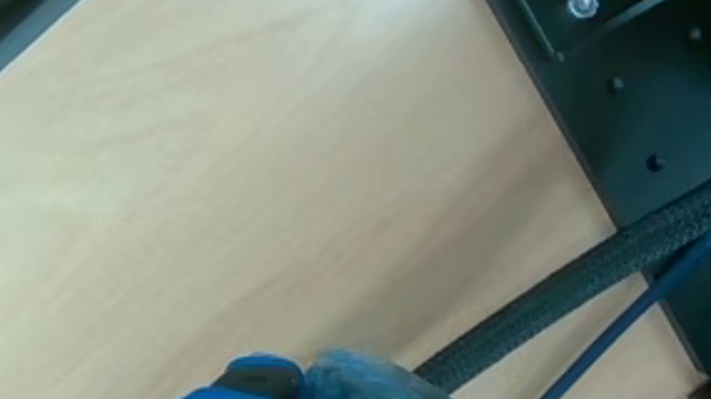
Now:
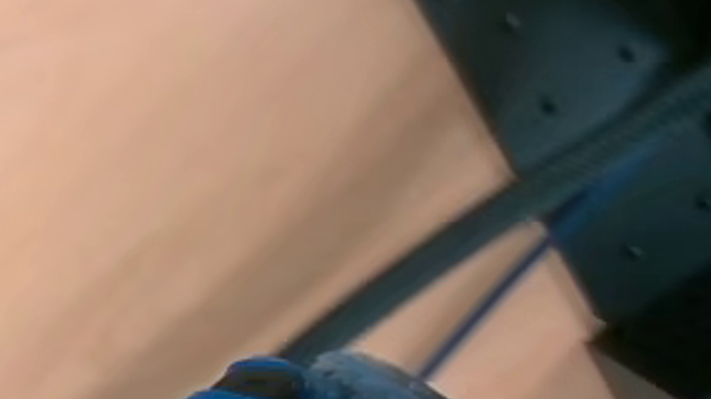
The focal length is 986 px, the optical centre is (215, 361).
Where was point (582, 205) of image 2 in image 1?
[686, 260]
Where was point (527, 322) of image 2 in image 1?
[630, 373]
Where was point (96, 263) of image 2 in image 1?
[213, 305]
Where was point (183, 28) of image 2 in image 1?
[303, 87]
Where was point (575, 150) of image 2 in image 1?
[681, 204]
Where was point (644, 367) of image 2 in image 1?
out of view
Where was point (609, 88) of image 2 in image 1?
out of view
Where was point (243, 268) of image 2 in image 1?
[352, 313]
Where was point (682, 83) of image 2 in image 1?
out of view
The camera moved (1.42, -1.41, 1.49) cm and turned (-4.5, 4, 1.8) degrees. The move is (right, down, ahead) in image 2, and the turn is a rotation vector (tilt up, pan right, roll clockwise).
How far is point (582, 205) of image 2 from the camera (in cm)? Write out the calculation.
In image 1: (686, 260)
Lens distortion: small
With the camera's turn undone = (686, 260) rotated by (4.5, -4, -1.8) degrees = (604, 172)
Shift in y = 172 - 205 = -33 px
Pixels from centre = 172 - 361 = -189 px
Depth = (focal length × move down - pixels from centre × move ahead) / shift = (986 × (-1.41) - (-189) × 1.49) / (-33) = (-1390.26 - (-281.61)) / (-33) = -1108.65 / (-33) = 33.6 cm
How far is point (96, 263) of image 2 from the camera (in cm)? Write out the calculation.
In image 1: (213, 305)
Lens distortion: small
With the camera's turn undone = (213, 305) rotated by (4.5, -4, -1.8) degrees = (141, 228)
Shift in x = 141 - 96 = 45 px
Pixels from centre = 141 - 215 = -74 px
Depth = (focal length × move right - pixels from centre × move ahead) / shift = (986 × 1.42 - (-74) × 1.49) / 45 = (1400.12 - (-110.26)) / 45 = 1510.38 / 45 = 33.6 cm
